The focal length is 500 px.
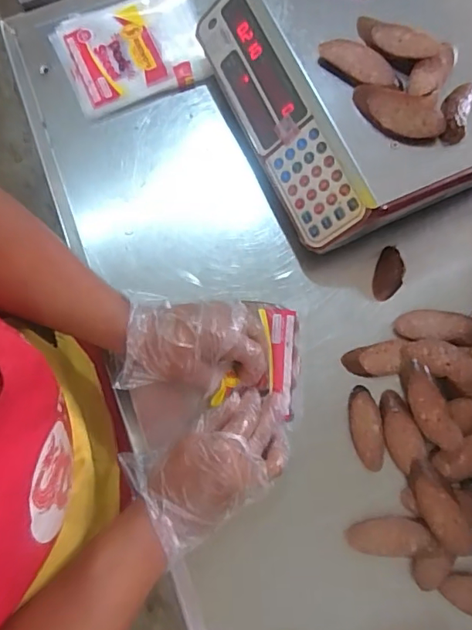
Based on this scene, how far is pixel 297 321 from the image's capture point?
60.0 centimetres

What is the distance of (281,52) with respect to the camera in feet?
1.914

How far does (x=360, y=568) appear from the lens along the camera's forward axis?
1.759ft

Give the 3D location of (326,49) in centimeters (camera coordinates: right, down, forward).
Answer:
(10.0, -29.3, 55.4)

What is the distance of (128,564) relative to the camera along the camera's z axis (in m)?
0.461

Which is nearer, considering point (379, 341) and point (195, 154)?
point (379, 341)

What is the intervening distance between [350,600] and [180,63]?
0.684 meters

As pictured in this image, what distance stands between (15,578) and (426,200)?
0.534 metres

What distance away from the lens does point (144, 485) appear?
521 millimetres

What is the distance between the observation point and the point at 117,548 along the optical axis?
47.3 cm

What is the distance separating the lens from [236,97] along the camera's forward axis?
0.645 meters

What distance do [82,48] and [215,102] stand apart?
205mm

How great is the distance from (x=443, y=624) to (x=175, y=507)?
31.1 centimetres

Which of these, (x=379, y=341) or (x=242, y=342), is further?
(x=379, y=341)

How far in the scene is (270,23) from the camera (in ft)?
1.916

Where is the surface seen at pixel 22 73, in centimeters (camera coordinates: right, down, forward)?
(-29.9, -33.7, 70.1)

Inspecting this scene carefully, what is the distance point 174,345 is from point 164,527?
18.1cm

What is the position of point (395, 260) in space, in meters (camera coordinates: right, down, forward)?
(0.193, -0.066, 0.609)

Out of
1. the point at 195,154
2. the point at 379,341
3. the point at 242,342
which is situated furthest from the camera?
the point at 195,154

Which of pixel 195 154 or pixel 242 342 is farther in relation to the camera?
pixel 195 154

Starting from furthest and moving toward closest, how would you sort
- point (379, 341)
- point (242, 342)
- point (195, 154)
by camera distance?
point (195, 154) > point (379, 341) > point (242, 342)

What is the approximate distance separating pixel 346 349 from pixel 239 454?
18.6 centimetres

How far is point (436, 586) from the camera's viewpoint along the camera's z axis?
20.68 inches
